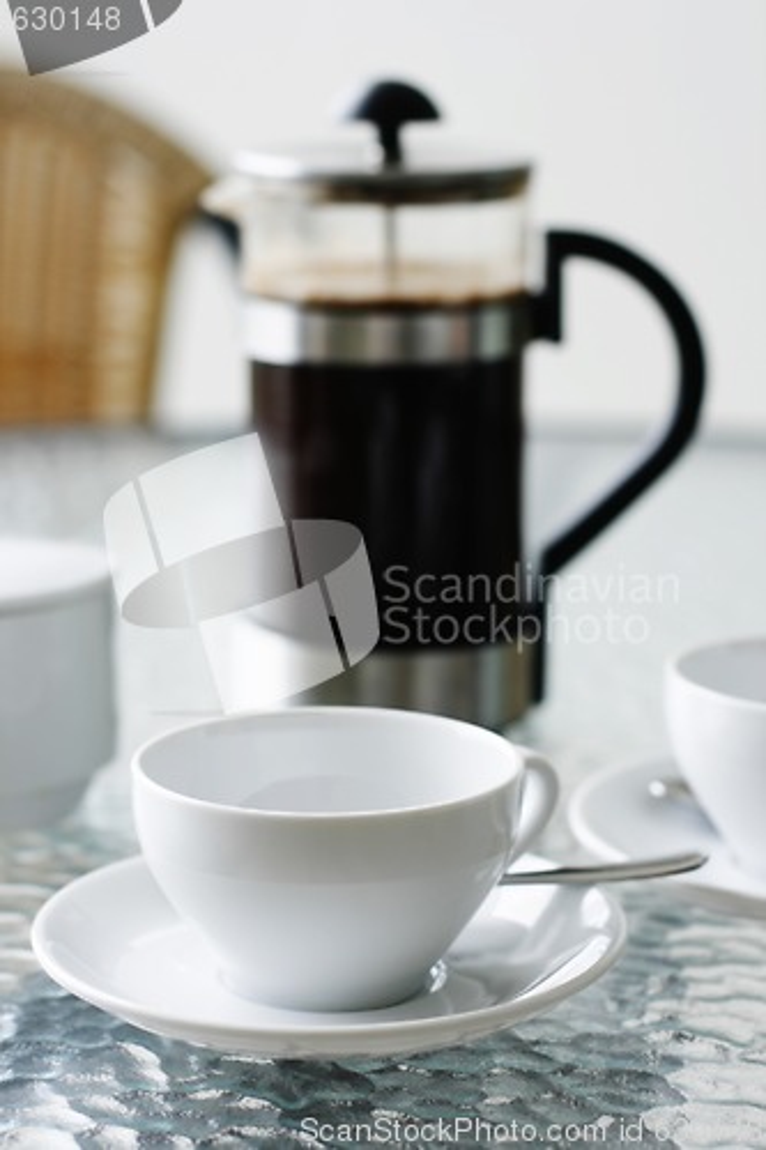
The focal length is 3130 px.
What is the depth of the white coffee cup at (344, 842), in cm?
82.1
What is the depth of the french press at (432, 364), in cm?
109.0
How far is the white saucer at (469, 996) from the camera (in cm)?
84.1
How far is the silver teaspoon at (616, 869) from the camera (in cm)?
87.8
